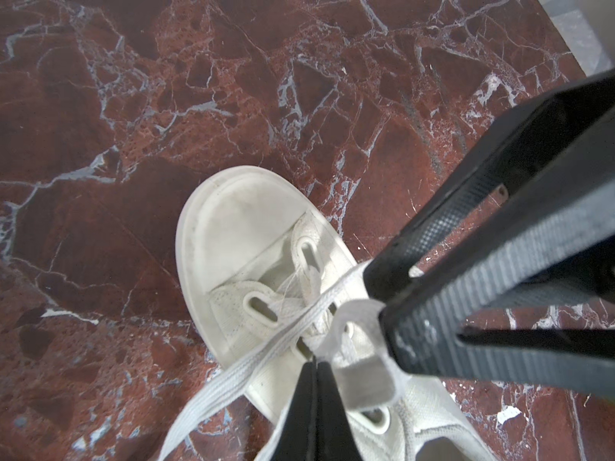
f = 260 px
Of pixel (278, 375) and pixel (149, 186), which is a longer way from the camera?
pixel (149, 186)
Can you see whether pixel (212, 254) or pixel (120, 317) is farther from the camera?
pixel (120, 317)
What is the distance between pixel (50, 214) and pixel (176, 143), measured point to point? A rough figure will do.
81 mm
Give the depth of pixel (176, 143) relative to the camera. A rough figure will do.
184 mm
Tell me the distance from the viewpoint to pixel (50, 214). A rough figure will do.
159 mm
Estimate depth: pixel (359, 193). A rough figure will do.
216 mm
